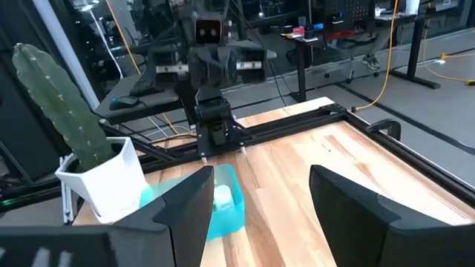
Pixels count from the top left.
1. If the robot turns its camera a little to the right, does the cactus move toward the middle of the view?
no
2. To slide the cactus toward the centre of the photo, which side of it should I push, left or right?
left
